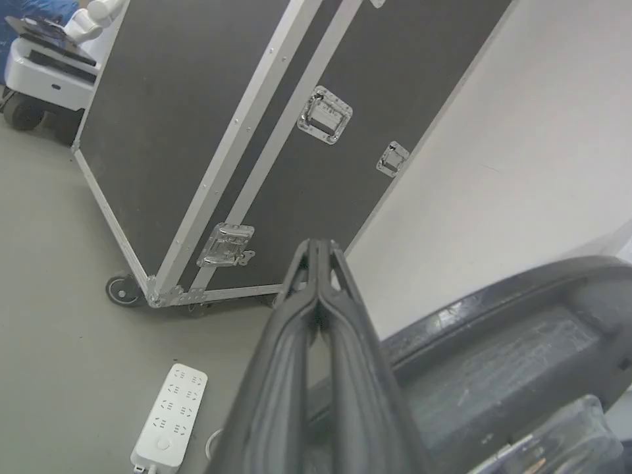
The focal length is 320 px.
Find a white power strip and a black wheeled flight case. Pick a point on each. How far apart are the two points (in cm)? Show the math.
White power strip: at (170, 418), depth: about 68.9 cm
Black wheeled flight case: at (219, 131), depth: about 70.3 cm
Offset in the image plane: about 63.7 cm
Depth offset = 70.3 - 68.9 = 1.4 cm
Distance = sqrt(offset in the image plane^2 + depth offset^2) = sqrt(63.7^2 + 1.4^2) = 63.7 cm
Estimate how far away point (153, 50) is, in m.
0.963
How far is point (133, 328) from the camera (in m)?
0.879
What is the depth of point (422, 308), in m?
1.104
